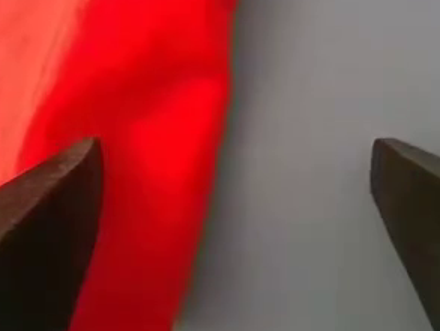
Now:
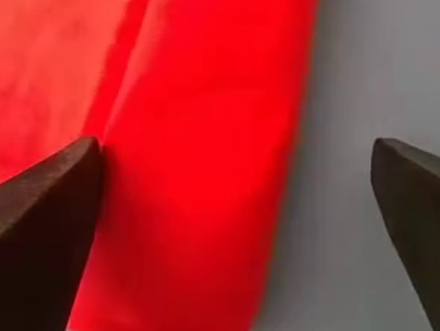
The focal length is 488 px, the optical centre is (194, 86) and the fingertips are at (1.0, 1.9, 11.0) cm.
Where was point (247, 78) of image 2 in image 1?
[161, 84]
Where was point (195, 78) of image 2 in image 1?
[111, 83]
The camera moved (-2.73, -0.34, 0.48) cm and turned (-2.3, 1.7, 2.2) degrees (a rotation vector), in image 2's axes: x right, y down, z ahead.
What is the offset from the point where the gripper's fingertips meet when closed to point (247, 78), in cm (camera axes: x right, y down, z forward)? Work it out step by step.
Match in image 1: (161, 84)
Lens distortion: small
With the camera's turn undone = (161, 84) rotated by (2.3, -1.7, -2.2) degrees = (146, 66)
Disparity in x = 146 - 247 = -101 px
Pixels from centre = 146 - 194 = -48 px
Depth = (focal length × move right - pixels from centre × move ahead) / disparity = (488 × (-2.73) - (-48) × 0.48) / (-101) = (-1332.24 - (-23.04)) / (-101) = -1309.2 / (-101) = 13.0 cm
Right of the camera = (x - centre x) × depth / focal length = (247 - 194) × 13.0 / 488 = 1.4 cm
Down from the camera = (y - centre y) × depth / focal length = (78 - 86) × 13.0 / 488 = -0.2 cm
From the fingertips = (right, down, depth) - fingertips = (1.4, -0.2, 13.0) - (1.0, 1.9, 11.0) = (0.4, -2.1, 2.0) cm
Between the fingers? no
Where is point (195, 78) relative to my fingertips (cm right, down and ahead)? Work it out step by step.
Match in image 1: (111, 83)
Lens distortion: small
With the camera's turn undone = (111, 83) rotated by (2.3, -1.7, -2.2) degrees = (96, 67)
Disparity in x = 96 - 195 = -99 px
Pixels from centre = 96 - 194 = -98 px
Depth = (focal length × move right - pixels from centre × move ahead) / disparity = (488 × (-2.73) - (-98) × 0.48) / (-99) = (-1332.24 - (-47.04)) / (-99) = -1285.2 / (-99) = 13.0 cm
Right of the camera = (x - centre x) × depth / focal length = (195 - 194) × 13.0 / 488 = 0.0 cm
Down from the camera = (y - centre y) × depth / focal length = (78 - 86) × 13.0 / 488 = -0.2 cm
From the fingertips = (right, down, depth) - fingertips = (0.0, -0.2, 13.0) - (1.0, 1.9, 11.0) = (-1.0, -2.1, 2.0) cm
Between the fingers? no
